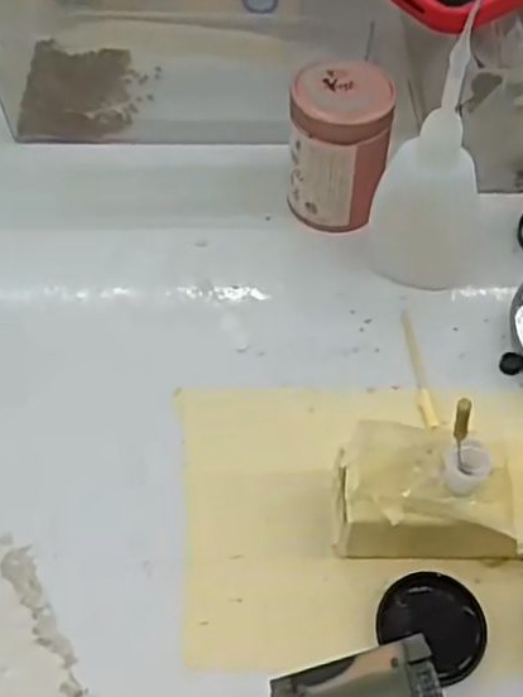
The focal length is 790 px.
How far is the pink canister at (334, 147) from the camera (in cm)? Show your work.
Opposite edges: (342, 60), (339, 232)
Real span ≈ 7.7 cm
Apparent span = √((342 − 339)² + (232 − 60)²) = 172 px
Depth = focal length × real span ÷ apparent span = 790 × 7.7 ÷ 172 = 35.4 cm
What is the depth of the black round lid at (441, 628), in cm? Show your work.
Opposite edges: (385, 591), (482, 657)
Real span ≈ 3.9 cm
Apparent span = √((482 − 385)² + (657 − 591)²) = 117 px
Depth = focal length × real span ÷ apparent span = 790 × 3.9 ÷ 117 = 26.3 cm
